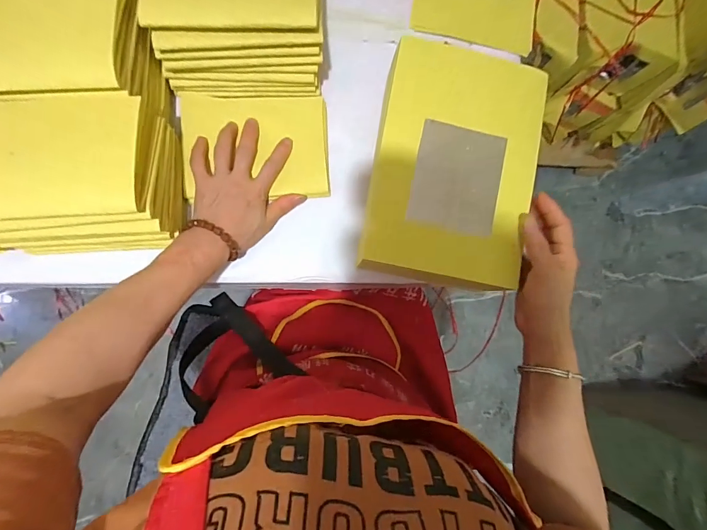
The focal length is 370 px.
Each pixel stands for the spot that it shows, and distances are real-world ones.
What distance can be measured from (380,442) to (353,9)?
490 mm

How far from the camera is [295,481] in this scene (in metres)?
0.171

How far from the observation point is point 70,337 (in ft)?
0.915

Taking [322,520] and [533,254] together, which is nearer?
[322,520]

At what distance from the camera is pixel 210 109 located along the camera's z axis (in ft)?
1.376

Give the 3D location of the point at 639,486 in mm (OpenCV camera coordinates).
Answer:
(796, 616, 1036)

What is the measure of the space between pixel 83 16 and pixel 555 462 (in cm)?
64.7

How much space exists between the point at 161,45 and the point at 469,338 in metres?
1.243

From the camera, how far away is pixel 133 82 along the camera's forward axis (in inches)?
13.62

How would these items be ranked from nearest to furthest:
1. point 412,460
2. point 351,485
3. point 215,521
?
point 215,521
point 351,485
point 412,460

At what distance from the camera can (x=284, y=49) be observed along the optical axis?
14.59 inches

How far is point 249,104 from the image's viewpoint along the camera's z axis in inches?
16.89

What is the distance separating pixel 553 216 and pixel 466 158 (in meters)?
0.103

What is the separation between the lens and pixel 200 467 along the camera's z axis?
0.588 ft

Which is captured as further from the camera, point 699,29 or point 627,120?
point 627,120

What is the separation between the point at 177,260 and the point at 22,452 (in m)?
0.189

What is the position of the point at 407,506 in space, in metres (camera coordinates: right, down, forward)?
(0.026, 0.116, 0.179)

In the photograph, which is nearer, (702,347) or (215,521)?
(215,521)

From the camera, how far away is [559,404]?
1.123ft

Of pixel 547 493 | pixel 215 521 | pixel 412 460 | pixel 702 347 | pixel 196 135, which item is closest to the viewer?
pixel 215 521

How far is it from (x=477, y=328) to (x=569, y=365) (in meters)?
1.016

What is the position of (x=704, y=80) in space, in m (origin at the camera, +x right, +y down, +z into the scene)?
(0.846, -0.444, 0.897)

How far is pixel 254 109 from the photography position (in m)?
0.430
